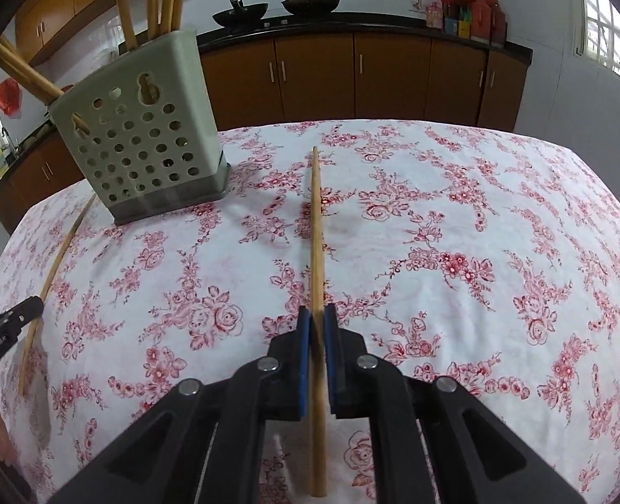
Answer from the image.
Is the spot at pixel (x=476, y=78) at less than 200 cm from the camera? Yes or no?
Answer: yes
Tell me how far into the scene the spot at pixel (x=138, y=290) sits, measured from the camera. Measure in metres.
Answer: approximately 0.146 m
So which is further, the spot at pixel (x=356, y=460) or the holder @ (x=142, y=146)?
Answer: the holder @ (x=142, y=146)
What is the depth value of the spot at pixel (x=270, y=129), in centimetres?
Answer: approximately 28.2 cm
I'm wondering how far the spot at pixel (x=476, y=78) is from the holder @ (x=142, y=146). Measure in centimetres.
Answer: approximately 159.1 cm
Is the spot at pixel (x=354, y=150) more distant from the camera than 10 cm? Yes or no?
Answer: yes
